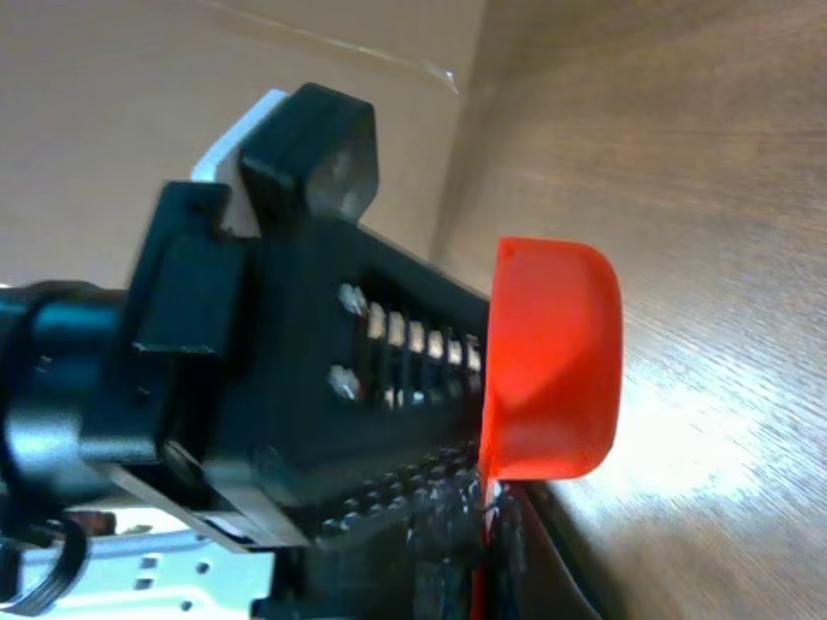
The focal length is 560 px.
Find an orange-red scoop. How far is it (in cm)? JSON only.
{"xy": [553, 328], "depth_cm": 9.7}
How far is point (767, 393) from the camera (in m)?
0.230
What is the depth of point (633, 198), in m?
0.350
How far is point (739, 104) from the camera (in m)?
0.272
